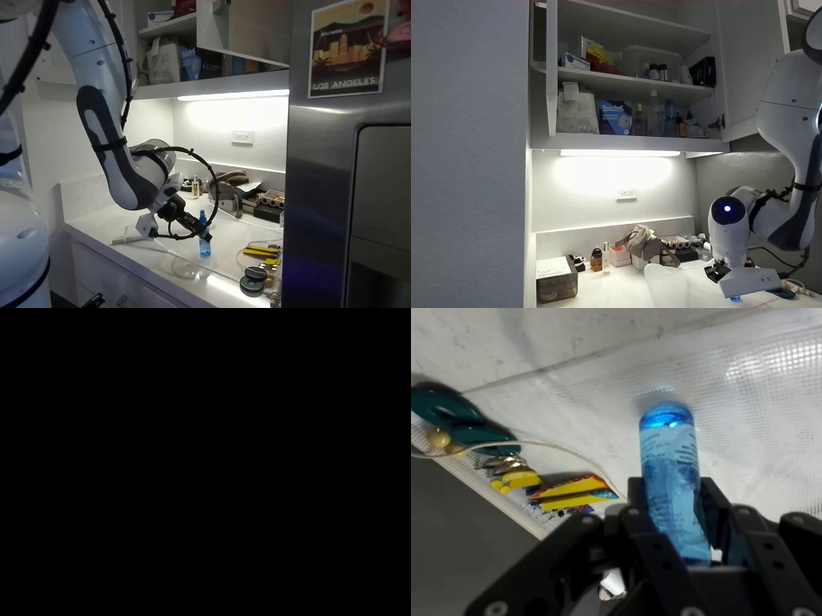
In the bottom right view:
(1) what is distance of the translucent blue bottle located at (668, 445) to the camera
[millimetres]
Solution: 151 millimetres
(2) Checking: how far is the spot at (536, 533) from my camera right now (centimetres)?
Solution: 37.4 centimetres
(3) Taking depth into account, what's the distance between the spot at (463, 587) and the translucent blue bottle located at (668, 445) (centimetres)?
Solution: 34.9 centimetres
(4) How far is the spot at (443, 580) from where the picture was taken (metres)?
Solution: 0.357 metres
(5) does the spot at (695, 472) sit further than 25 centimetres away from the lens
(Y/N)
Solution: N
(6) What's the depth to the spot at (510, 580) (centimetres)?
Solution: 8.8 centimetres
